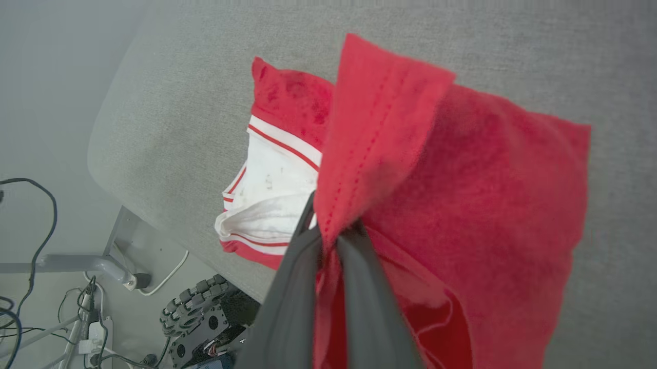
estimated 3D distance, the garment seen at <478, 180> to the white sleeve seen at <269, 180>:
16.3 cm.
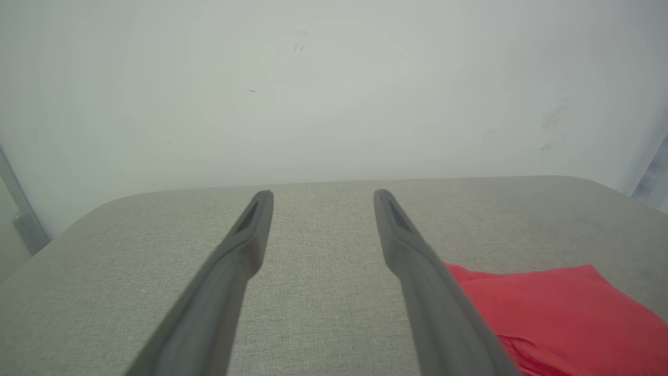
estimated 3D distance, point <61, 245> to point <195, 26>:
45.3 cm.
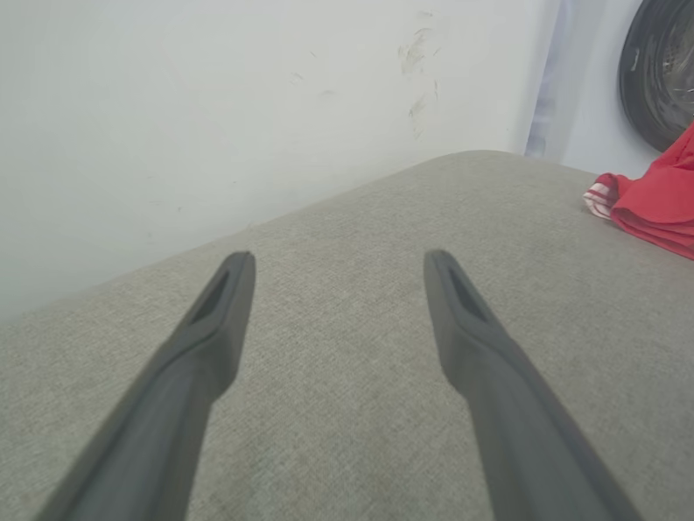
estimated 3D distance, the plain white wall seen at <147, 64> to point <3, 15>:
11.7 cm.
